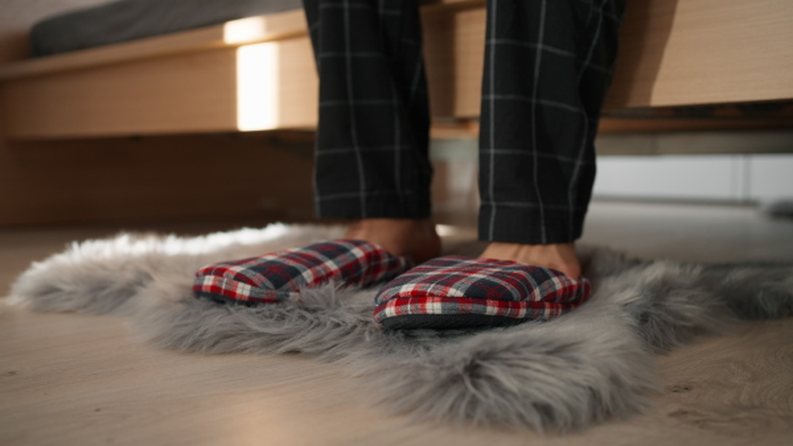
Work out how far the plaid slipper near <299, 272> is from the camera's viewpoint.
About 108.0 cm.

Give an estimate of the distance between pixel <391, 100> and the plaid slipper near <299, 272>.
Estimated: 24.6 cm.

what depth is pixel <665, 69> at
I'd say 116.8 cm.

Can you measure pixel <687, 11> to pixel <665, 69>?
It comes to 6.0 cm.

